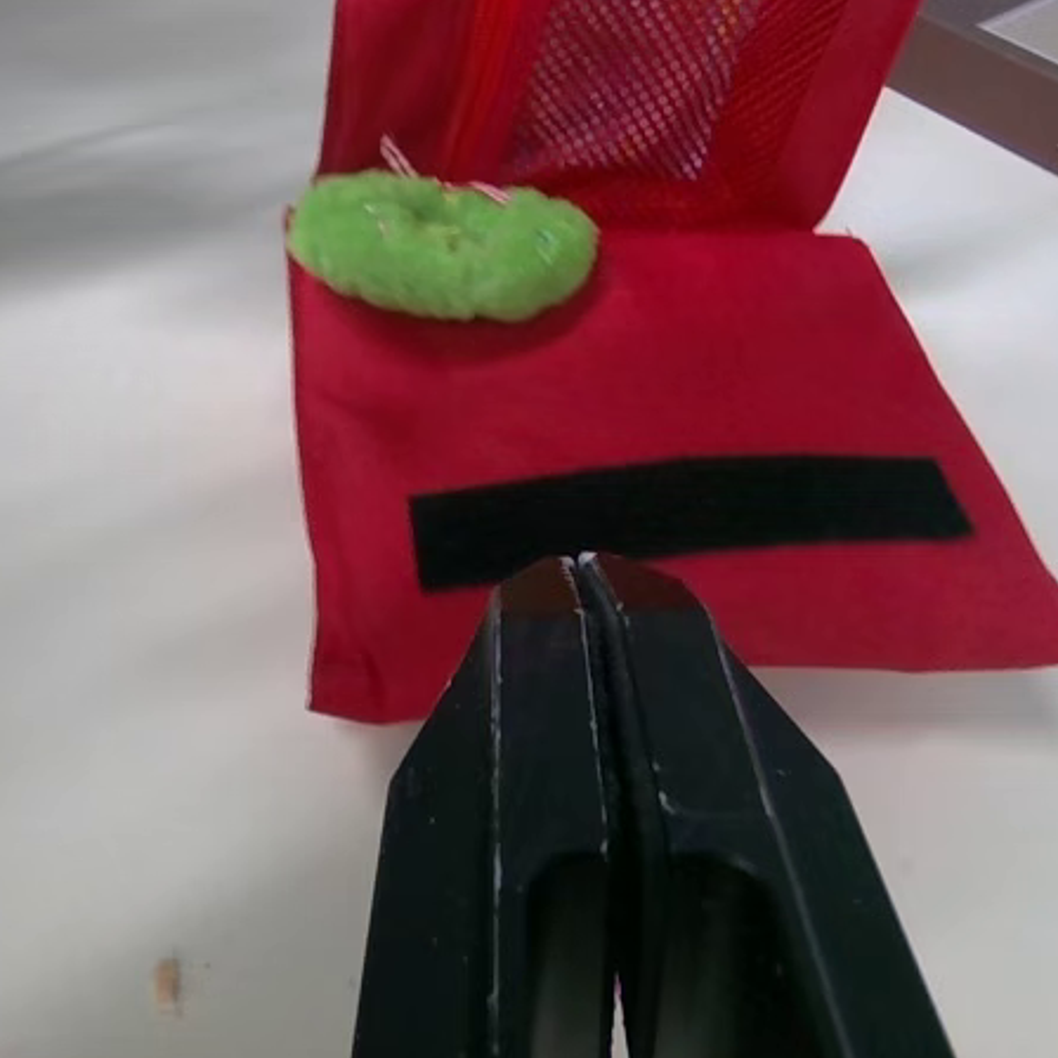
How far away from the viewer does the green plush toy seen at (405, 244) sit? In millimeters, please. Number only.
230
